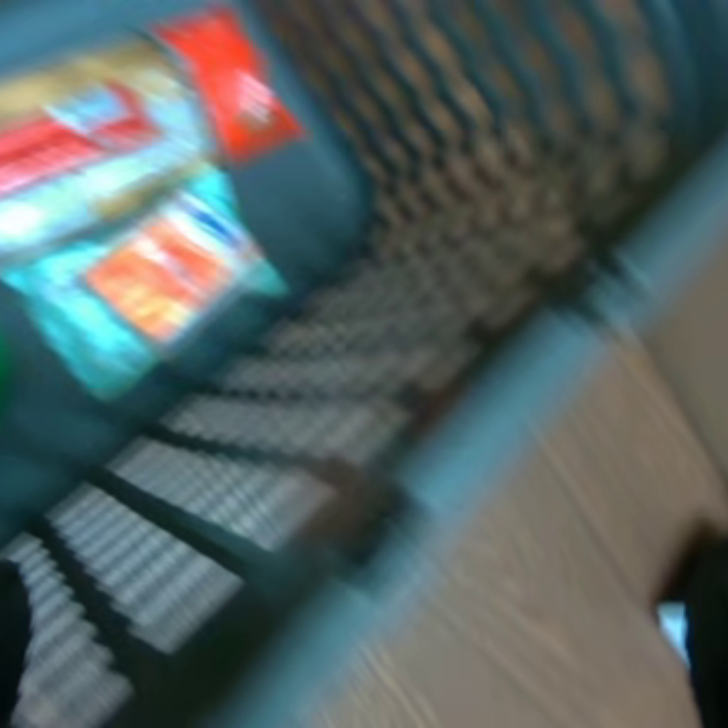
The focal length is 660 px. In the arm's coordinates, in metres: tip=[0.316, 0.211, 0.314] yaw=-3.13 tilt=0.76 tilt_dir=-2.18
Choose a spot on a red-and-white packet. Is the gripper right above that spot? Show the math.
Red-and-white packet: pixel (5, 150)
Going straight down, the gripper lands at: (96, 499)
Gap right in the image ≈ -0.049 m
Gap up in the image ≈ 0.168 m
Image right, in the arm's axes = (cos(yaw), sin(yaw)) = (cos(-3.13), sin(-3.13)) = (-1.000, -0.012)
Image up, in the arm's axes = (-sin(yaw), cos(yaw)) = (0.012, -1.000)
Move = gap right * image right + gap up * image up = -0.049 * (-1.000, -0.012) + 0.168 * (0.012, -1.000) = (0.051, -0.167) m
Goal = tip + move = (0.316, 0.211) + (0.051, -0.167) = (0.367, 0.044) m
Length of the move = sqrt(0.051^2 + (-0.167)^2) = 0.175 m
Lined up (within 0.02 m)? 0.175 >= 0.02, so no
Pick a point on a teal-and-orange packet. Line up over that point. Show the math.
Teal-and-orange packet: pixel (154, 286)
Going straight down, the gripper lands at: (96, 499)
Gap right in the image ≈ 0.030 m
Gap up in the image ≈ 0.114 m
Image right, in the arm's axes = (cos(yaw), sin(yaw)) = (cos(-3.13), sin(-3.13)) = (-1.000, -0.012)
Image up, in the arm's axes = (-sin(yaw), cos(yaw)) = (0.012, -1.000)
Move = gap right * image right + gap up * image up = 0.030 * (-1.000, -0.012) + 0.114 * (0.012, -1.000) = (-0.029, -0.114) m
Goal = tip + move = (0.316, 0.211) + (-0.029, -0.114) = (0.287, 0.097) m
Length of the move = sqrt((-0.029)^2 + (-0.114)^2) = 0.118 m
Lined up to begin with (within 0.02 m)? 0.118 >= 0.02, so no
